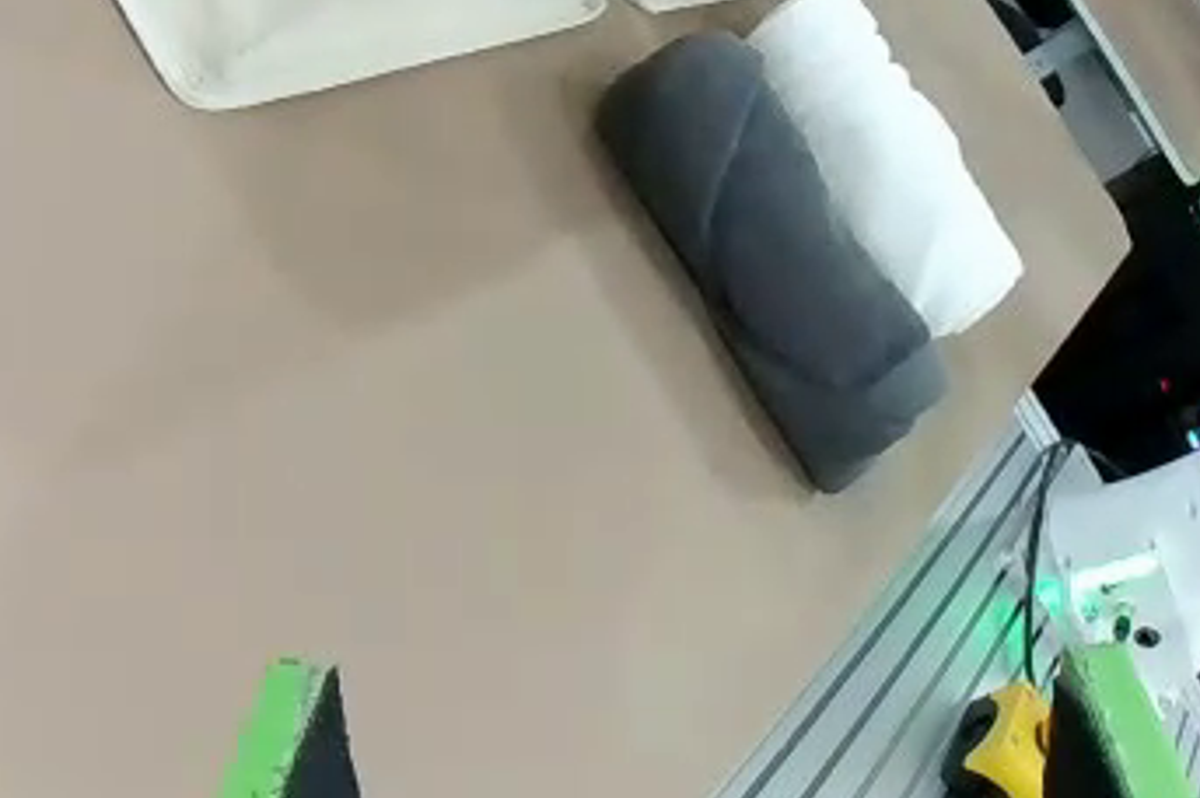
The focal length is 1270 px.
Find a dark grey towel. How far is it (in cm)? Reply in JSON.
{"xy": [837, 358], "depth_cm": 56.4}
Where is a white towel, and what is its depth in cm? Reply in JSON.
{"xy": [883, 148], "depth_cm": 68.4}
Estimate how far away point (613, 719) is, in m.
0.450
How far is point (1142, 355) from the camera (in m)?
1.974
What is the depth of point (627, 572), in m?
0.490
